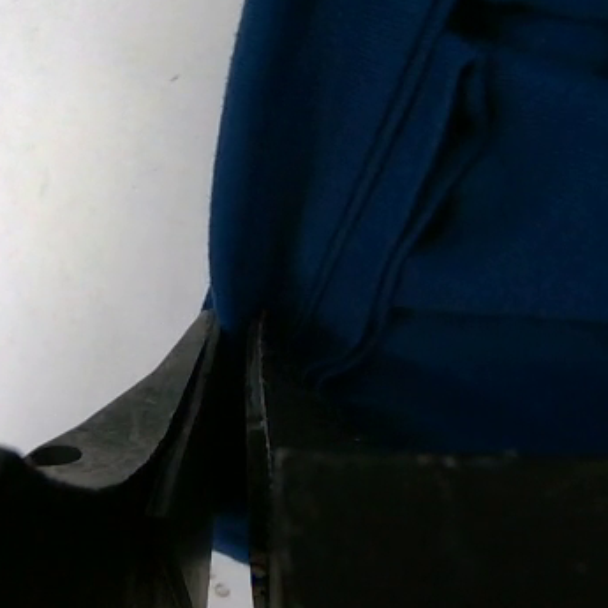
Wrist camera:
fingertips to the navy cloth near (513, 178) under 4 centimeters? No.
